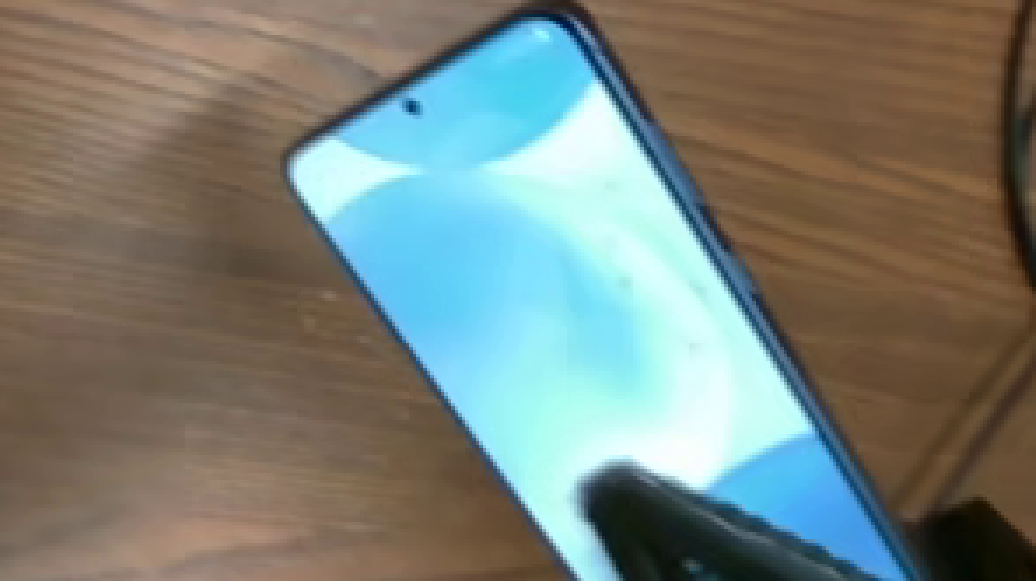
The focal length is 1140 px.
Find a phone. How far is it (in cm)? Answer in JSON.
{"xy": [505, 208], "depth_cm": 22.0}
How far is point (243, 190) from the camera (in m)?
0.366
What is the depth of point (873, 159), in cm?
43.4
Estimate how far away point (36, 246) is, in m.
0.349
